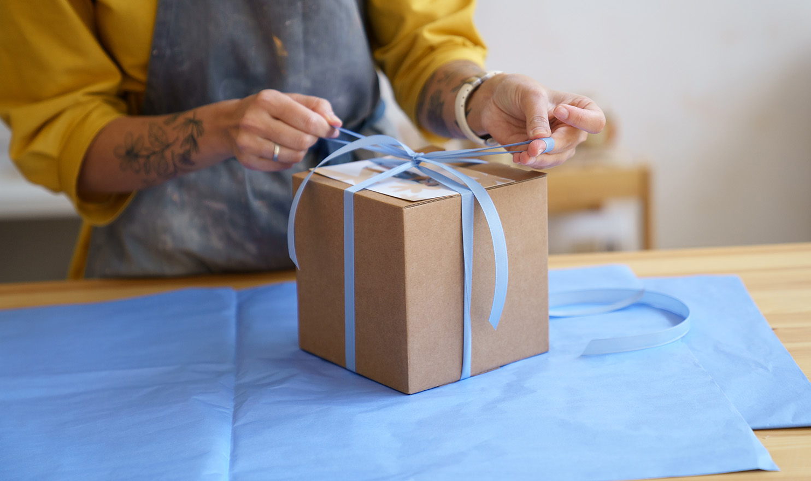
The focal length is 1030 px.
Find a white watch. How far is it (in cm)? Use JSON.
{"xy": [463, 107], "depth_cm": 91.3}
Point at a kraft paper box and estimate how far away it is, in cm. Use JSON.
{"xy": [420, 281], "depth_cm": 74.3}
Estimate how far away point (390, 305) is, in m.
0.756
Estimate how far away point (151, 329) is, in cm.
89.9
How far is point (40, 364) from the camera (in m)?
0.844
